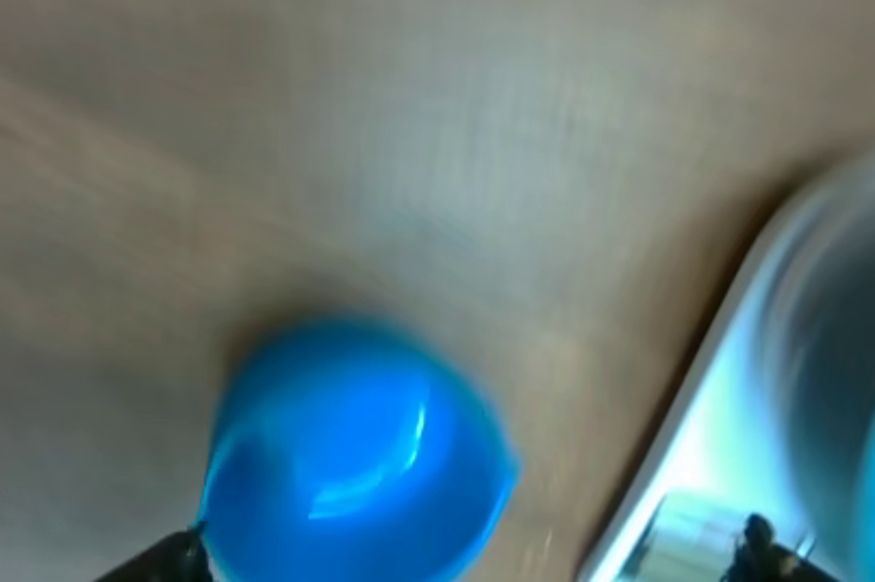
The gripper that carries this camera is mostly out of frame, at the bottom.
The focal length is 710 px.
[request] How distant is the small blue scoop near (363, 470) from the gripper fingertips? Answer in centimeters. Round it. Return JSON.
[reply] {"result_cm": 15}
